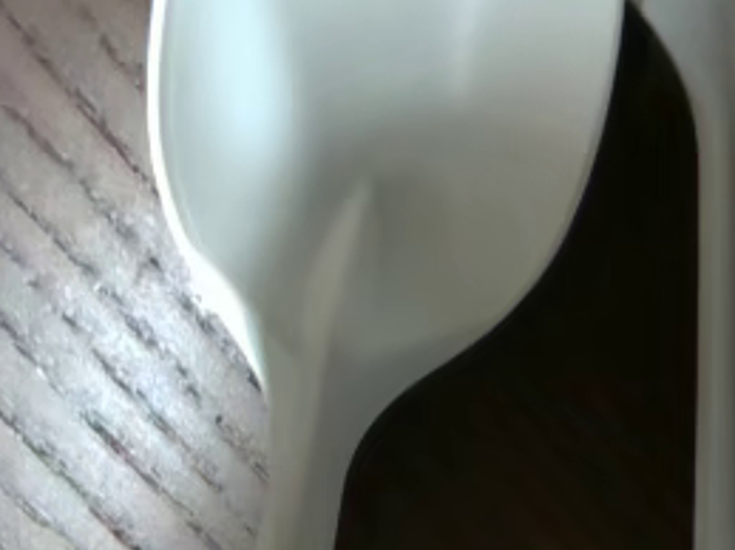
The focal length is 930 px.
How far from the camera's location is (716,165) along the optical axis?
0.283 feet

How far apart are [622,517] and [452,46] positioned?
55mm

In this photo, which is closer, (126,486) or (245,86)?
(245,86)

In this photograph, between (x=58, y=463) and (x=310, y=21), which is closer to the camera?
(x=310, y=21)

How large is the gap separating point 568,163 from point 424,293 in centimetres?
2.0

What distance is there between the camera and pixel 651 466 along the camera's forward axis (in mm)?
97

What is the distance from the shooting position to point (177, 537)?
0.350ft

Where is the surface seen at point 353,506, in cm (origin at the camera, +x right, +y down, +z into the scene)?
(-0.1, 2.6, 10.3)

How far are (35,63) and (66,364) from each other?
30mm

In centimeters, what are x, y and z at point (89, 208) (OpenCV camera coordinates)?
(-2.7, -0.6, 9.4)

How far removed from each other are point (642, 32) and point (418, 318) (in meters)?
0.035

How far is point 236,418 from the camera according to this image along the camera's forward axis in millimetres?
101

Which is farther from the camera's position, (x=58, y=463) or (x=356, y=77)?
(x=58, y=463)

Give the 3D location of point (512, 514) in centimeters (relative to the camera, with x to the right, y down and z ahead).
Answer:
(1.6, 2.7, 10.1)

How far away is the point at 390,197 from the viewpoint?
0.090 metres

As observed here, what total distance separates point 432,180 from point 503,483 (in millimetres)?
35

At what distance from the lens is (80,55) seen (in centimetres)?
9.0

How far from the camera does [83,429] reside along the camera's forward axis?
0.103 meters

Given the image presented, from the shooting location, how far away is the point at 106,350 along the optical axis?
0.326 ft

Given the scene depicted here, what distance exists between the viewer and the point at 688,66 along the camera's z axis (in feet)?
0.273
